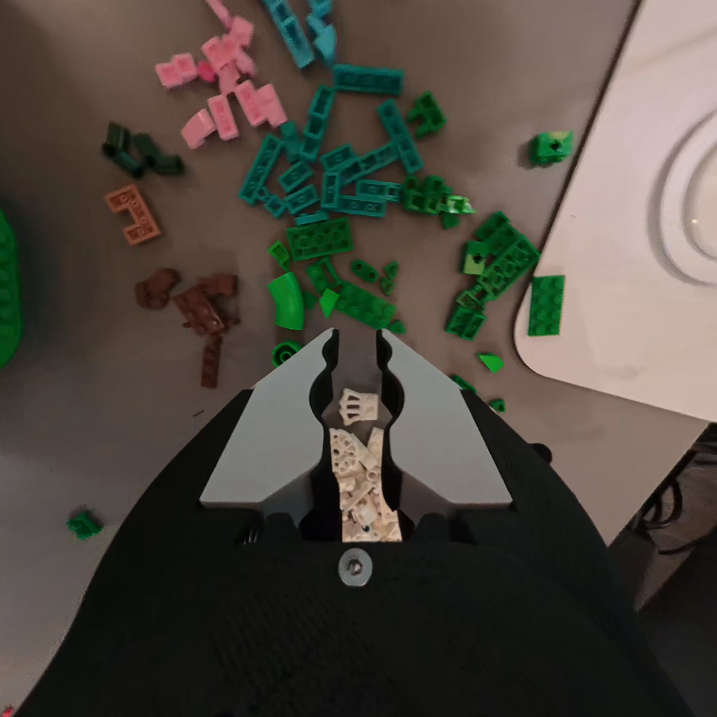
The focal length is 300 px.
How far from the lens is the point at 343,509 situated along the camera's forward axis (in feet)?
0.63

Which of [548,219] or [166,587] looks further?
[548,219]

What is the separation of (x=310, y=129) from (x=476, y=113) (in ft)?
0.26

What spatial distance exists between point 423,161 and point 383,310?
0.07 meters

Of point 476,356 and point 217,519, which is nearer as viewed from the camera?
point 217,519

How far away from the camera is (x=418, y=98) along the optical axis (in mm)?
138

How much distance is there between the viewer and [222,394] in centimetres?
17.9

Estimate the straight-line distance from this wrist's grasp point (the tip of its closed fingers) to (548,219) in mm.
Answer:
116

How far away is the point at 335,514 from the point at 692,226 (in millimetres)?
250

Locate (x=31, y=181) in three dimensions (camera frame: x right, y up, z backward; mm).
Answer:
(-161, 87, -148)

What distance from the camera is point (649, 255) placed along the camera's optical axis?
159 mm

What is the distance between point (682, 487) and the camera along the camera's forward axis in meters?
0.24

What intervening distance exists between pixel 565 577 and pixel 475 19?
209 millimetres

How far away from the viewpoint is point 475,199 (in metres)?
0.15

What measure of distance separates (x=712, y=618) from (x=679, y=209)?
0.30 metres

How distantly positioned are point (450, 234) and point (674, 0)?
5.18 inches

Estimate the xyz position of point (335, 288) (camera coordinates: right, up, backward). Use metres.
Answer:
(-0.013, 0.038, -0.164)

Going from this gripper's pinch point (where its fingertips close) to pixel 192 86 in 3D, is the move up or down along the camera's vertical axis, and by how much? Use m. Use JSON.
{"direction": "up", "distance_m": 0.113}

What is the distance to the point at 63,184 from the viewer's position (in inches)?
5.86

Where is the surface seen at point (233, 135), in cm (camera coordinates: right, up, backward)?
(-5.9, 10.5, -14.2)

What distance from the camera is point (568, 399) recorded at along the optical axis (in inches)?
7.23

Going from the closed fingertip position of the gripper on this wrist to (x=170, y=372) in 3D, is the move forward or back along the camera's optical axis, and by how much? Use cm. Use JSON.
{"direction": "forward", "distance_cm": 2.2}

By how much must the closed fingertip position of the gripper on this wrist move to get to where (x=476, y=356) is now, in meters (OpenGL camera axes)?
(0.069, -0.013, -0.023)

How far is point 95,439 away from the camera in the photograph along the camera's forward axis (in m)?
0.18
